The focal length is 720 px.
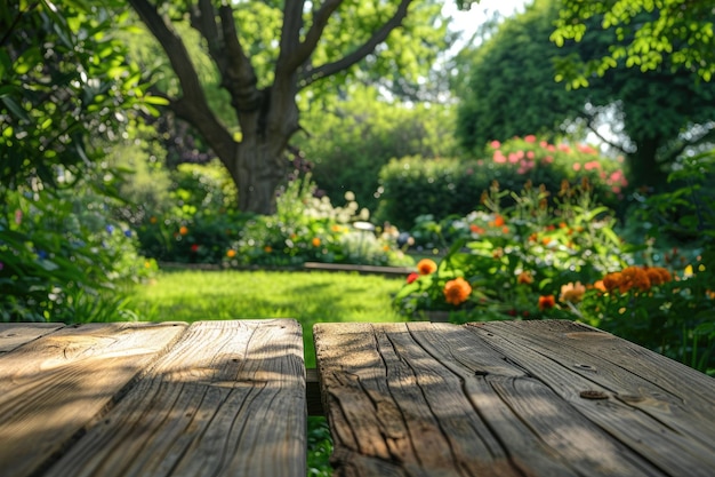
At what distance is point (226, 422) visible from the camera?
3.59 ft

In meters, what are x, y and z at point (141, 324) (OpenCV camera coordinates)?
(-0.59, 0.23, 1.96)

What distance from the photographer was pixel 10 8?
3.64m

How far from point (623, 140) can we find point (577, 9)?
56.6 ft

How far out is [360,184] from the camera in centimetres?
2177

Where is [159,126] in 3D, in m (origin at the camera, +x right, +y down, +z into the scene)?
(-5.57, -3.15, 20.38)

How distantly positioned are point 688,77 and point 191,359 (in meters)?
19.4

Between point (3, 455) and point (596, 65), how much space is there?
6.52m

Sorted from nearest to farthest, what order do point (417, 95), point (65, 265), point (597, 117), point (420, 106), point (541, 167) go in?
point (65, 265), point (541, 167), point (597, 117), point (420, 106), point (417, 95)

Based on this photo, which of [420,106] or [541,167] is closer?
[541,167]

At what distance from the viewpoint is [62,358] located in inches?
60.2

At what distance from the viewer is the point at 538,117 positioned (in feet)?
66.2

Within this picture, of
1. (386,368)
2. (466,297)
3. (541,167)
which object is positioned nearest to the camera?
(386,368)

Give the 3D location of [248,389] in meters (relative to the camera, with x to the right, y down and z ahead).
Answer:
(-0.19, 0.27, 1.28)

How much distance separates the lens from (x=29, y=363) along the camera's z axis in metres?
1.48

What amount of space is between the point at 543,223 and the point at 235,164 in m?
6.84

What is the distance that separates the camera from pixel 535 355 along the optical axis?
5.24ft

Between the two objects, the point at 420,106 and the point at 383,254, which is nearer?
the point at 383,254

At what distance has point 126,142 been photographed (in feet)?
40.2

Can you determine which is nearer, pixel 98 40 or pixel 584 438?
pixel 584 438

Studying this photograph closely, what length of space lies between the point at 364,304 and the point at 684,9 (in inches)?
136

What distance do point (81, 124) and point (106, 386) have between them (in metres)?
2.38

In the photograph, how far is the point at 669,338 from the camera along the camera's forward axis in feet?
12.3
